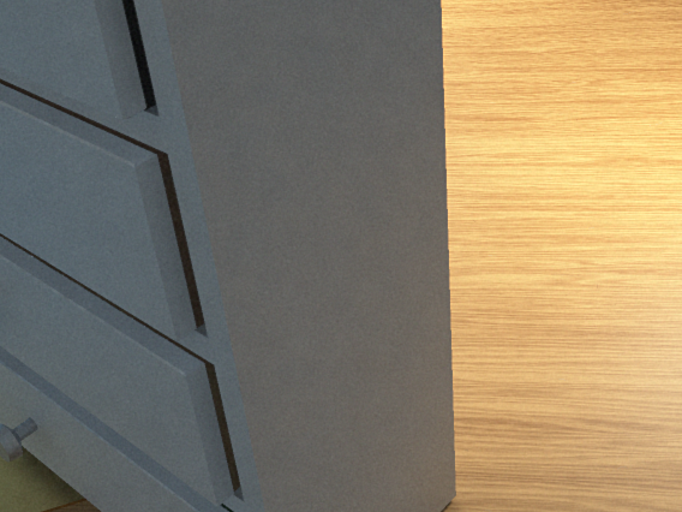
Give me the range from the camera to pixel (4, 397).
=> Maybe 70.7 centimeters.
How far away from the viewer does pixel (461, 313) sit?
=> Roughly 85.0 centimeters from the viewpoint.
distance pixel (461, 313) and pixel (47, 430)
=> It comes to 35.6 centimeters.
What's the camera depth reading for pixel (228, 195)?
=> About 41.4 centimeters.
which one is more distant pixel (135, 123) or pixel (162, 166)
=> Pixel (162, 166), I'd say.
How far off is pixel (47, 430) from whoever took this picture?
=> I'd estimate 67.5 centimeters.
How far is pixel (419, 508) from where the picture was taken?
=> Pixel (419, 508) sits about 65.6 centimeters away.
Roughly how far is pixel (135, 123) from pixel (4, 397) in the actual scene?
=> Around 36.9 centimeters, point to point.
